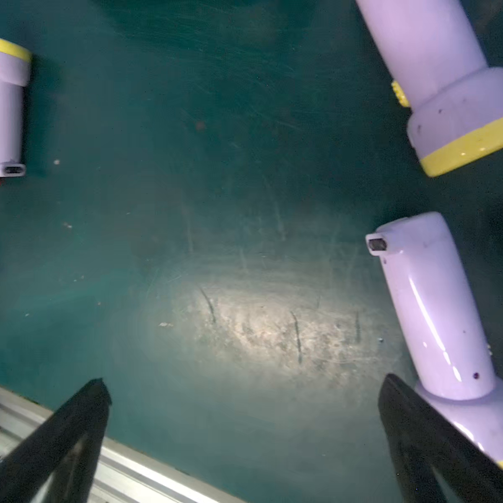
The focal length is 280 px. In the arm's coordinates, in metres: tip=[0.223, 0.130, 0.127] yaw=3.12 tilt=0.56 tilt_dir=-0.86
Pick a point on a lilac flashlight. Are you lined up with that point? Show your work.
Lilac flashlight: pixel (437, 313)
Where the gripper would land: (304, 309)
Error right in the image ~ 0.073 m
Error up in the image ~ 0.016 m
Image right, in the arm's axes = (cos(yaw), sin(yaw)) = (cos(3.12), sin(3.12)) = (-1.000, 0.022)
Image up, in the arm's axes = (-sin(yaw), cos(yaw)) = (-0.022, -1.000)
Move = error right * image right + error up * image up = 0.073 * (-1.000, 0.022) + 0.016 * (-0.022, -1.000) = (-0.073, -0.014) m
Target = tip + move = (0.223, 0.130) + (-0.073, -0.014) = (0.150, 0.116) m
Length of the move = sqrt((-0.073)**2 + (-0.014)**2) = 0.074 m
Lined up (within 0.02 m)? 0.074 >= 0.02, so no
